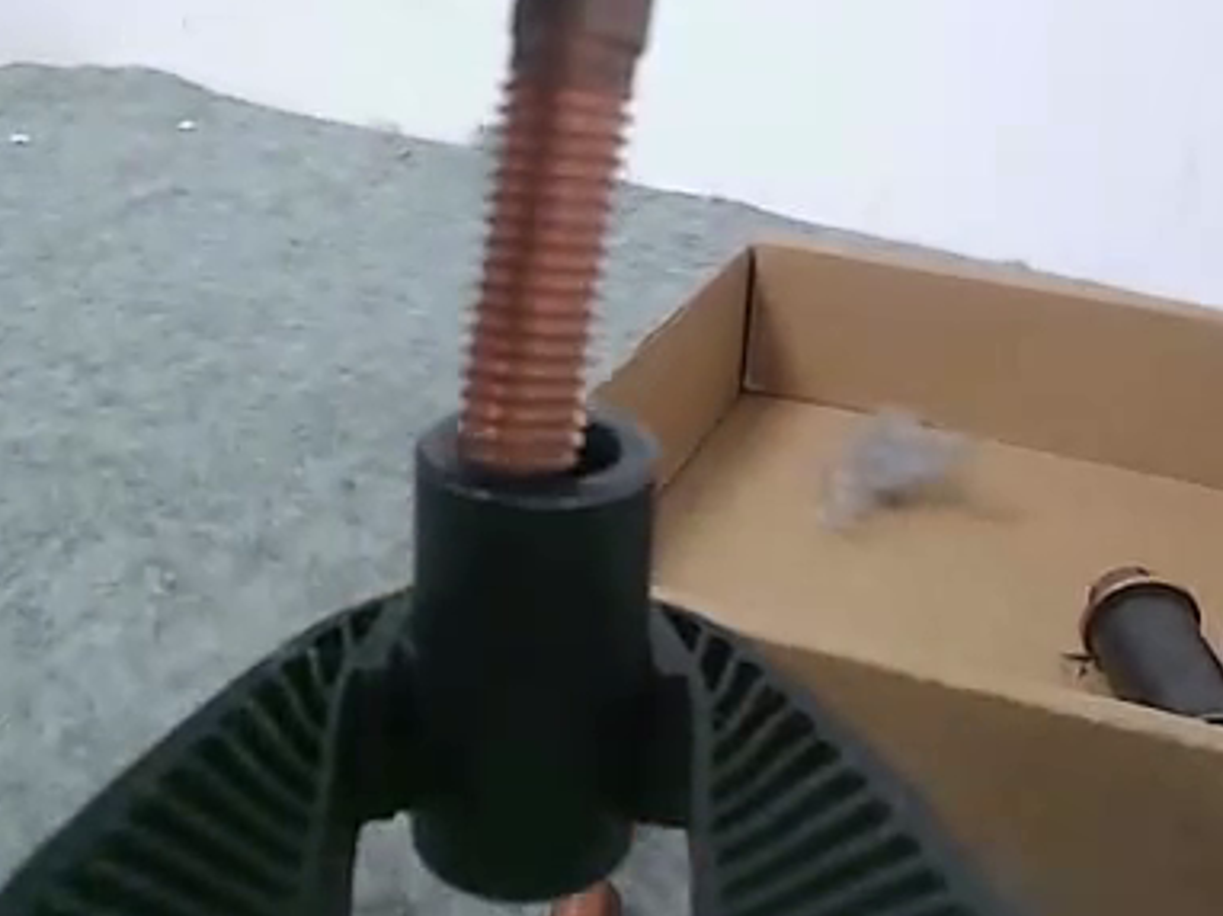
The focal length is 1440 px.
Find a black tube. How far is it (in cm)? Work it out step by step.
Location: (533, 568)
Edge pixels: (409, 654), (646, 660)
Apparent span = sqrt((646 - 409)**2 + (660 - 654)**2) = 237 px
Actual span ~ 1.8 cm
Distance = focal length * actual span / apparent span = 1440 * 1.8 / 237 = 10.9 cm
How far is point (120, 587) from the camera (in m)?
0.291
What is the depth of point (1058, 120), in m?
0.448
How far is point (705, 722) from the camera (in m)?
0.104
